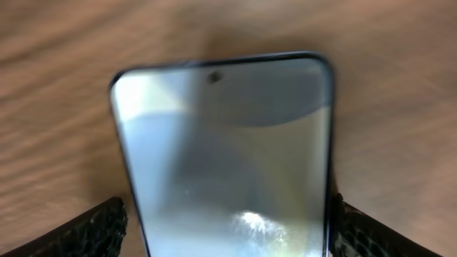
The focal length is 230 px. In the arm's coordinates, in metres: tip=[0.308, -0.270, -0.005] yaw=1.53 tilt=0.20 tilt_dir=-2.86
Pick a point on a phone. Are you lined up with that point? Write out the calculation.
Phone: at (224, 121)
Going straight down, the gripper lands at: (226, 211)
Offset right in the image: about -0.002 m
Offset up in the image: about 0.038 m
Image right, in the arm's axes = (cos(yaw), sin(yaw)) = (cos(1.53), sin(1.53)) = (0.041, 0.999)
Image up, in the arm's axes = (-sin(yaw), cos(yaw)) = (-0.999, 0.041)
Move = offset right * image right + offset up * image up = -0.002 * (0.041, 0.999) + 0.038 * (-0.999, 0.041) = (-0.038, 0.000) m
Target = tip + move = (0.308, -0.270) + (-0.038, 0.000) = (0.270, -0.270) m
Length of the move = sqrt((-0.038)^2 + 0.000^2) = 0.038 m
Lined up (within 0.02 m)? 0.038 >= 0.02, so no
